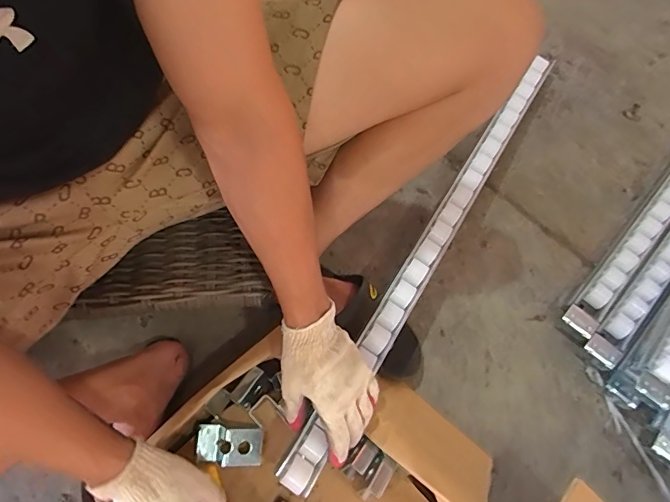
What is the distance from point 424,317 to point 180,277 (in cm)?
37.3

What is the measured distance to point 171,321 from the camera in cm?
67.8

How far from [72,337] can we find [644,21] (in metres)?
1.180

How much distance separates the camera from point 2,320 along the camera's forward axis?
40.0 cm

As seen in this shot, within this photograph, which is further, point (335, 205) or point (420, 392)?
point (420, 392)

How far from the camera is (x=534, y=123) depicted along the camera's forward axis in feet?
2.595

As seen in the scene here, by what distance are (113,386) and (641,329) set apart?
72.7 cm

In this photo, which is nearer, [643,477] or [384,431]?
[384,431]

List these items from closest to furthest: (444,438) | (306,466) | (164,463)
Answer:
(164,463)
(306,466)
(444,438)

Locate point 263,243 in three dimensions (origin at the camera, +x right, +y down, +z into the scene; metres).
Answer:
(-0.067, -0.008, 0.401)

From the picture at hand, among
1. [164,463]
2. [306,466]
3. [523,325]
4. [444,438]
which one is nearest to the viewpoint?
[164,463]

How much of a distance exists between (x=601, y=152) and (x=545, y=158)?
3.75 inches

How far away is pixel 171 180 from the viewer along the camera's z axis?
1.397ft

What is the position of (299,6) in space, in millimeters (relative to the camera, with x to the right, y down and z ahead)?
(-34, -233, 404)

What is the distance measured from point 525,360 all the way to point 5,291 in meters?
0.663

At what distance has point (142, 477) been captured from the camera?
16.83 inches

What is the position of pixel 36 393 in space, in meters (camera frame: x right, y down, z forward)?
(-0.255, 0.121, 0.369)

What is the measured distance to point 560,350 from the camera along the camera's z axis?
0.685 m

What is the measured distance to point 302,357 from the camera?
1.551 feet

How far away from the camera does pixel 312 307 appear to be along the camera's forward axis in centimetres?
45.6

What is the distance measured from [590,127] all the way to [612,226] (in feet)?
0.605

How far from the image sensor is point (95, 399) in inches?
20.33

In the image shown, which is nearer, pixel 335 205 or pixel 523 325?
pixel 335 205
